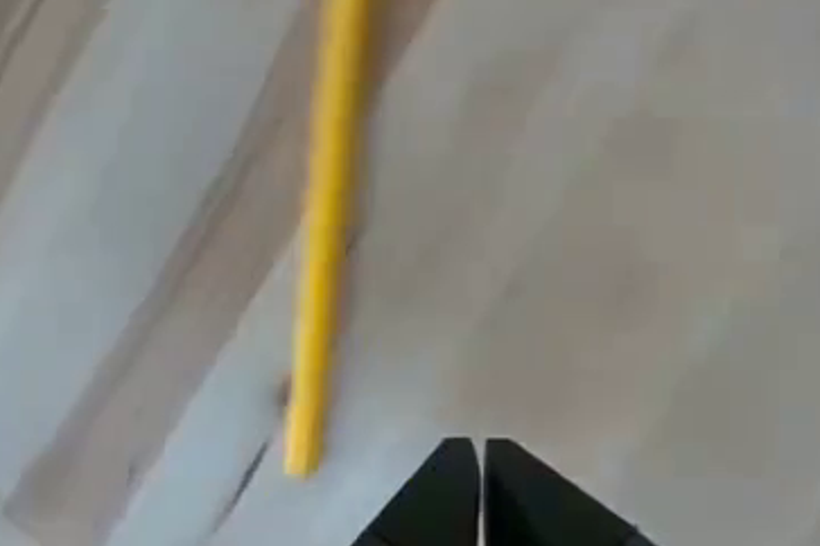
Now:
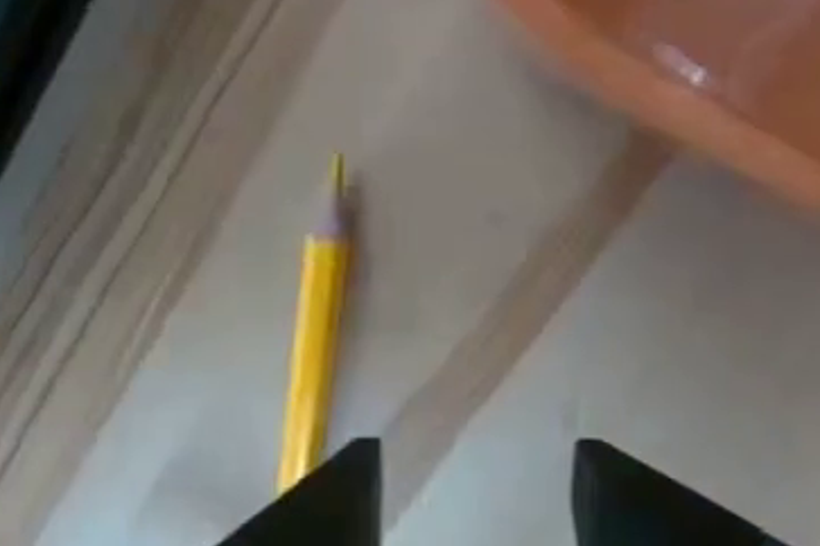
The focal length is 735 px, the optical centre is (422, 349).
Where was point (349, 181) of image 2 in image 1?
out of view
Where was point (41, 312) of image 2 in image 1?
out of view
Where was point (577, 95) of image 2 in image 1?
out of view
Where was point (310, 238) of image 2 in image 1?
out of view
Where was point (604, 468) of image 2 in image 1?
on the gripper
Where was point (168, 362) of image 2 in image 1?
out of view
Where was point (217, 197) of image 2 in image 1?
out of view
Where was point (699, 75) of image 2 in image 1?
out of view
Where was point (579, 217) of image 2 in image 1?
out of view
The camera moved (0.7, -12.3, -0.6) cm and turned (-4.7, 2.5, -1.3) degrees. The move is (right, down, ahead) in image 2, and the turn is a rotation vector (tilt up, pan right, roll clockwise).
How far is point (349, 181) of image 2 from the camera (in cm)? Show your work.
Same point in image 1: out of view, so can't triangulate
Depth by eye ~ 12.7 cm
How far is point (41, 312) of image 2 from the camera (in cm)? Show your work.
Same point in image 1: out of view, so can't triangulate
Depth by eye ~ 13.3 cm
